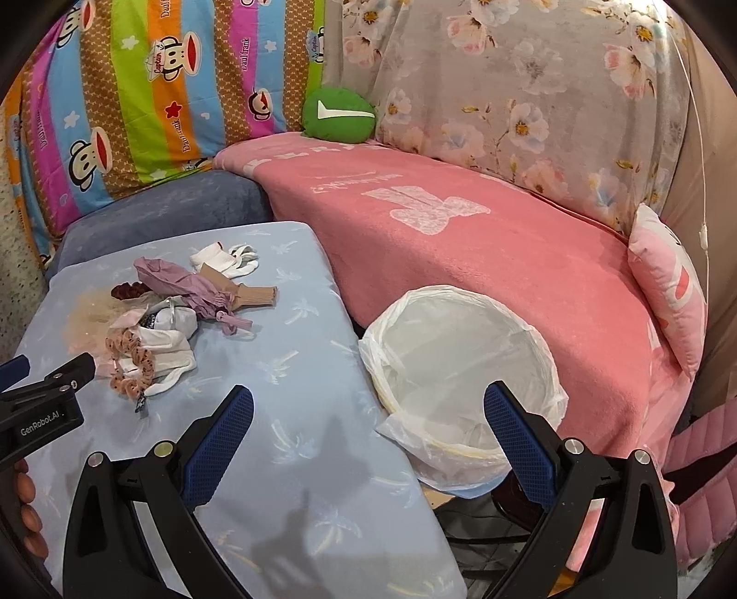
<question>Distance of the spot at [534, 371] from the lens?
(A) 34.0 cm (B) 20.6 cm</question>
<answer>A</answer>
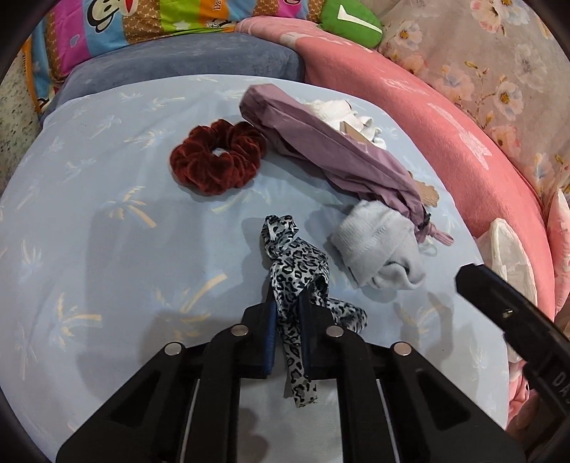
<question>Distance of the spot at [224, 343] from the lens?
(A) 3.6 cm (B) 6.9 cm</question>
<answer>B</answer>
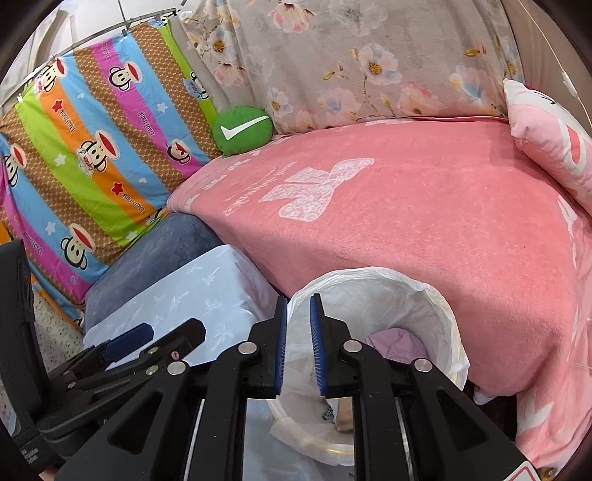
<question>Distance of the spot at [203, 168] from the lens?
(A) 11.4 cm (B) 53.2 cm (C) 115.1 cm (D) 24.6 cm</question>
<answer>C</answer>
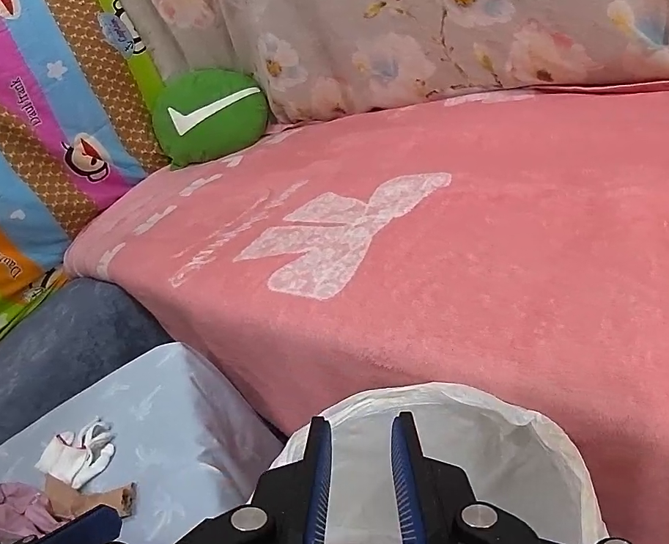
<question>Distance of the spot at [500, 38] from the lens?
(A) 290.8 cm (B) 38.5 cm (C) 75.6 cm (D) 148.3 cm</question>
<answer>C</answer>
